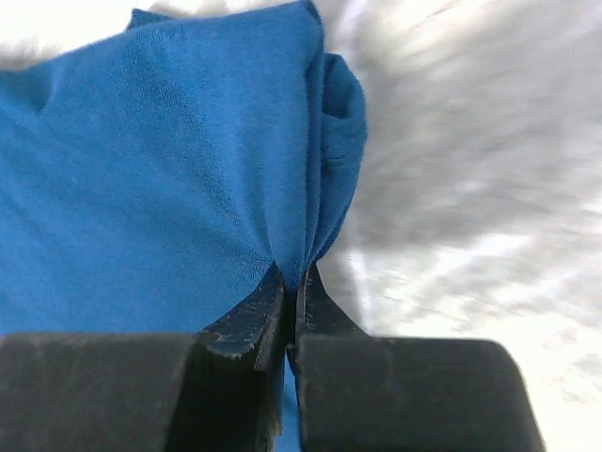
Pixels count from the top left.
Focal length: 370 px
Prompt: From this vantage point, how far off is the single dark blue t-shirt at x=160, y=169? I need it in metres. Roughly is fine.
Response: 0.15 m.

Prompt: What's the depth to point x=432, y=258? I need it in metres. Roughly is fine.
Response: Depth: 0.15 m.

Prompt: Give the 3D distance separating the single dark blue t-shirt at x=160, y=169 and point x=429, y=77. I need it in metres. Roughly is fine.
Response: It's about 0.11 m.

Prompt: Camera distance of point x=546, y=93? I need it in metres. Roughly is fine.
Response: 0.11 m or so.

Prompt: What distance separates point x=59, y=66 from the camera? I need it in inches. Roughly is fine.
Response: Maybe 6 in.

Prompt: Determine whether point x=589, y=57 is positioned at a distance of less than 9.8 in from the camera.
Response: Yes.

